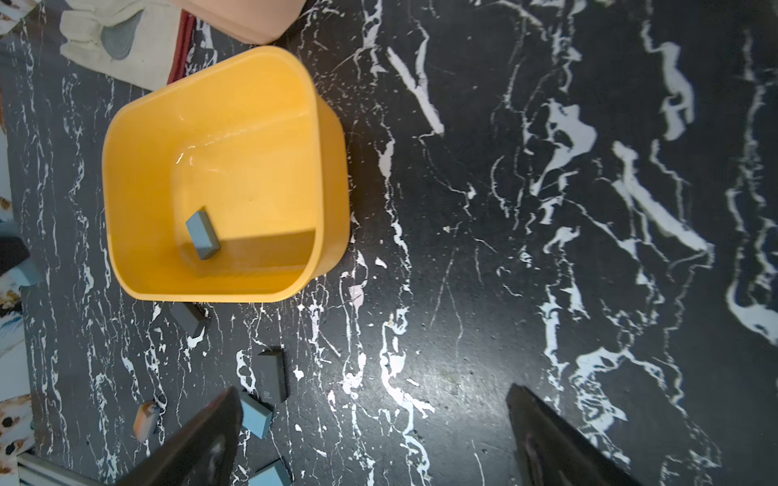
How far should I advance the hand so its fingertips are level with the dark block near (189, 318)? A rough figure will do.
That'd be 18 centimetres.
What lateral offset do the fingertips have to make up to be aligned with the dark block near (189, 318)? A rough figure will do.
Just about 21 centimetres to the left.
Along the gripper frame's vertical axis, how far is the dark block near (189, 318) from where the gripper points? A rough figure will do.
Move 12 centimetres down.
